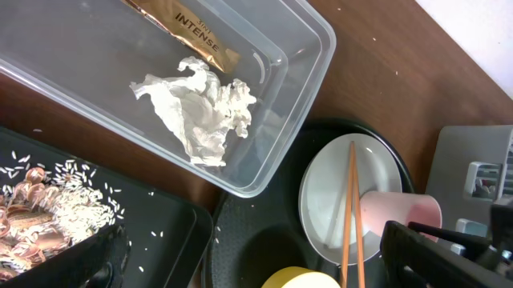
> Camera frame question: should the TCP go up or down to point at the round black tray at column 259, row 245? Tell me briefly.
In the picture, down.
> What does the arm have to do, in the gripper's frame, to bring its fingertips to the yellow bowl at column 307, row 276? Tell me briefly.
Go 5.9 cm right, 20.0 cm down and 13.4 cm forward.
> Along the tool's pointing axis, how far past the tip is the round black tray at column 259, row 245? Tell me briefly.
17.0 cm or so.
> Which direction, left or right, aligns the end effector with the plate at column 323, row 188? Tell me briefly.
right
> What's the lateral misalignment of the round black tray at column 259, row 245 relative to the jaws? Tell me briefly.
Maybe 0.3 cm right.
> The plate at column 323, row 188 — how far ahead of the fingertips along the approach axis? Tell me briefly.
The plate at column 323, row 188: 23.3 cm.
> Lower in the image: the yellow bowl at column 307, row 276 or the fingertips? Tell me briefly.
In the image, the yellow bowl at column 307, row 276 appears lower than the fingertips.
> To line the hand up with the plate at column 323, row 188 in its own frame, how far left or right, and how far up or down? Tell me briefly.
Go 9.4 cm right and 14.6 cm down.
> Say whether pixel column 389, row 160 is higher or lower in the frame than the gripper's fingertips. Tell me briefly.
Pixel column 389, row 160 is higher in the frame.
